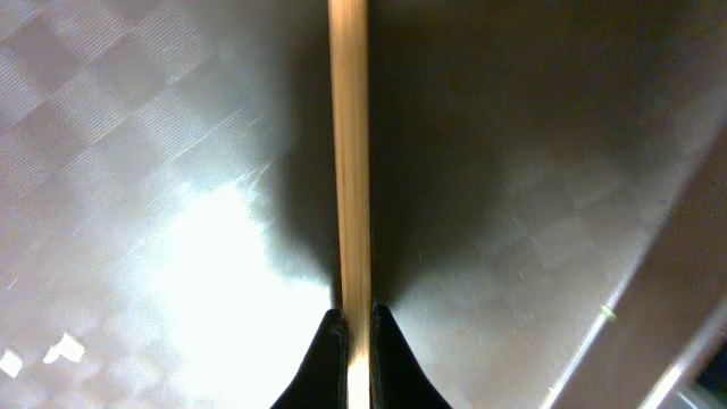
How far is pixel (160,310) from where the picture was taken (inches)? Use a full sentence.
The distance from the camera to pixel (160,310) is 4.1 inches.
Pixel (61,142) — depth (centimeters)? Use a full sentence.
From the lens, pixel (61,142) is about 8.6 centimeters away.
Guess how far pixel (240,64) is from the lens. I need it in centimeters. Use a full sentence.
Pixel (240,64) is at a depth of 7.9 centimeters.
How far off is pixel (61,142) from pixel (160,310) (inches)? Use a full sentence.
The distance from pixel (160,310) to pixel (61,142) is 2.0 inches.
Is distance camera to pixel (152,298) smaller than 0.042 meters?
nope
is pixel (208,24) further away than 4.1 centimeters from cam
yep
